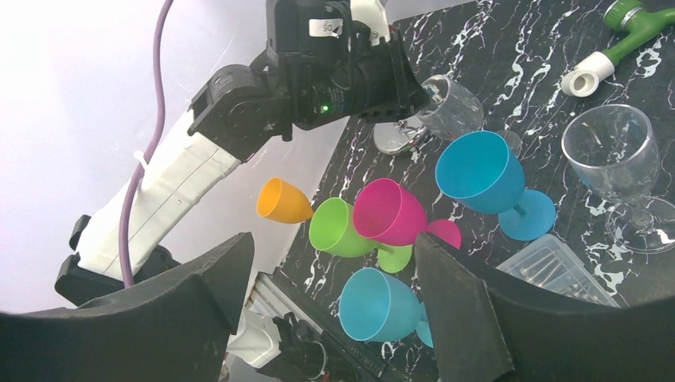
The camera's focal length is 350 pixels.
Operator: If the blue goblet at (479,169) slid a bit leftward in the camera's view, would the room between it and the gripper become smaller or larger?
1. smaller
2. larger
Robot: 1.
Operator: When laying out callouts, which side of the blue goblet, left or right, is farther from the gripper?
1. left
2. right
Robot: 2.
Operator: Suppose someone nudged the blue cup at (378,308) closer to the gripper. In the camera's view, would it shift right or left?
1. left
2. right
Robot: 1.
